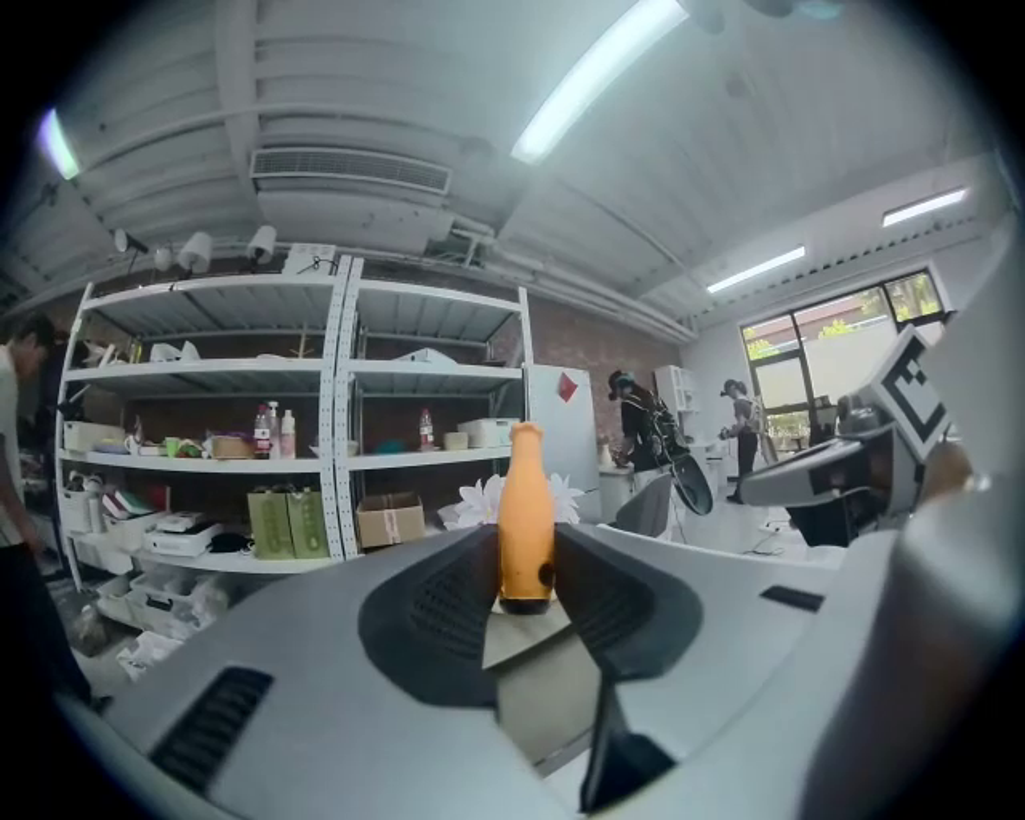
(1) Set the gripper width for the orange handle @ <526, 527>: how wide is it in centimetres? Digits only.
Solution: 2.4
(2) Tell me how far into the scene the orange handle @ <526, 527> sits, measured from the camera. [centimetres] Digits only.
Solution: 9.9
